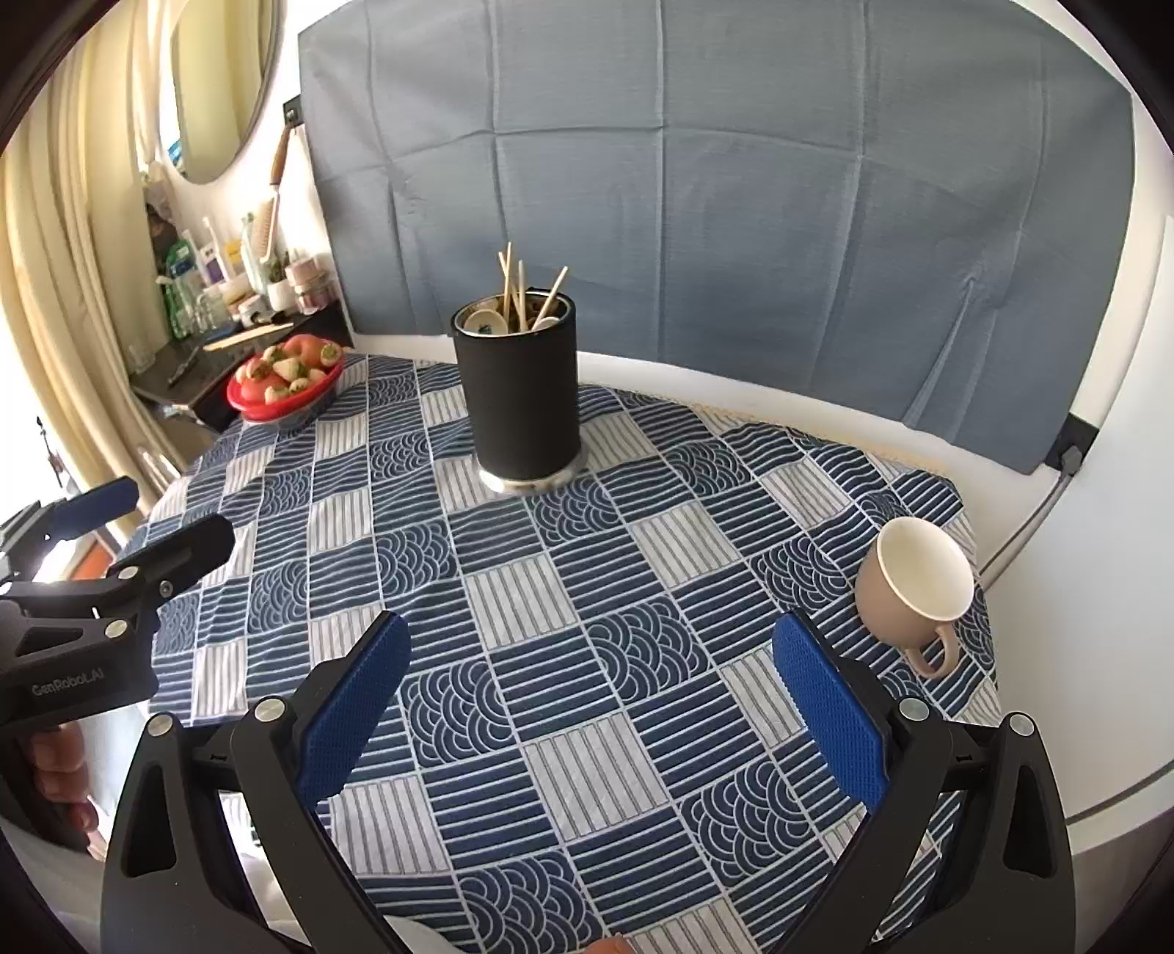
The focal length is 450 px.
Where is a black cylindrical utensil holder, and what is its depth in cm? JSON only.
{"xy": [523, 400], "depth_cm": 36.6}
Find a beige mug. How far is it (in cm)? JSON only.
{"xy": [914, 587], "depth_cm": 29.8}
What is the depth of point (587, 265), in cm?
51.4
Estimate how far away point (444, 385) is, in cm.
57.6
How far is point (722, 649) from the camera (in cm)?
31.1
